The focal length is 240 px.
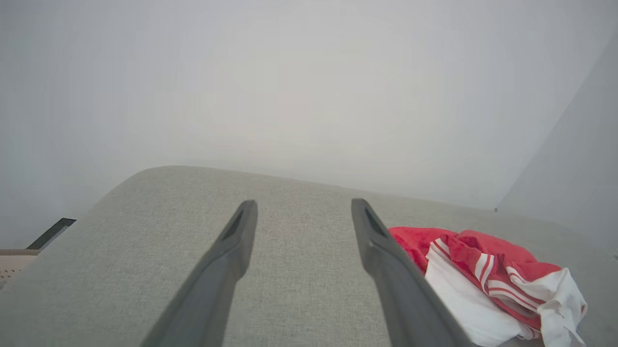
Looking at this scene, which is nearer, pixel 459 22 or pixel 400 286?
pixel 400 286

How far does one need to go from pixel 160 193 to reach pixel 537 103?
896 millimetres

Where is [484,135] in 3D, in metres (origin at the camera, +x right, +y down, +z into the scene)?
(0.479, -0.085, 0.627)

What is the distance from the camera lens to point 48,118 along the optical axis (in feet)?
1.788

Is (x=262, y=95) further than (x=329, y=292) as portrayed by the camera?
Yes

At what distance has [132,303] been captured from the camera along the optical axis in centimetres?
23.1

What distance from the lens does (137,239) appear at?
0.300 metres

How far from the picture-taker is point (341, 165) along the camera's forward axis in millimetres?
640

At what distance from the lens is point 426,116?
0.589m

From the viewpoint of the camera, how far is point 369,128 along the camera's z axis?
59.4 cm

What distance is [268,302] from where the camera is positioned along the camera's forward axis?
0.830ft

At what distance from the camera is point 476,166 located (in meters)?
0.674

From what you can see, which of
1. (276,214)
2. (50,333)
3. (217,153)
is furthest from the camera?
(217,153)

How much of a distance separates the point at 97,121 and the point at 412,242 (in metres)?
0.719

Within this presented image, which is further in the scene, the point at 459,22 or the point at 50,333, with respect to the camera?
the point at 459,22

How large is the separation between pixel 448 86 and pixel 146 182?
0.672 m

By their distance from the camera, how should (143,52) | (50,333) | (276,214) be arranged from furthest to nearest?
(143,52) → (276,214) → (50,333)

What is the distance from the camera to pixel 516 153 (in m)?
0.663

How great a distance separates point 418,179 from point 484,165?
19.7 cm

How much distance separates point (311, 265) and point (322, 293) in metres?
0.038

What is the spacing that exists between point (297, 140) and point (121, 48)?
1.371ft

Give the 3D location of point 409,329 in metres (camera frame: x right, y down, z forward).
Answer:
(0.024, 0.039, 0.055)

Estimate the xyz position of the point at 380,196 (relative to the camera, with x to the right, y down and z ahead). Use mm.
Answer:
(148, 61, 481)
